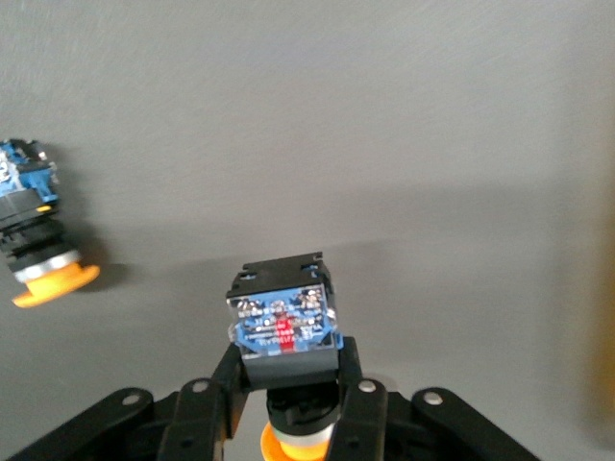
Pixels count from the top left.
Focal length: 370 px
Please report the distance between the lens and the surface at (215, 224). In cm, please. ~21.4 centimeters.
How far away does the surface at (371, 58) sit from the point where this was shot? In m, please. ~0.198 meters.
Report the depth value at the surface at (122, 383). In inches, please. ~9.2 inches.
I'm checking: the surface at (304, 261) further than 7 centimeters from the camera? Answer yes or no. Yes.
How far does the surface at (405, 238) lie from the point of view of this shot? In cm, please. ~22.8 centimeters.
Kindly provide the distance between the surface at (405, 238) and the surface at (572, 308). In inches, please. ~5.3 inches.
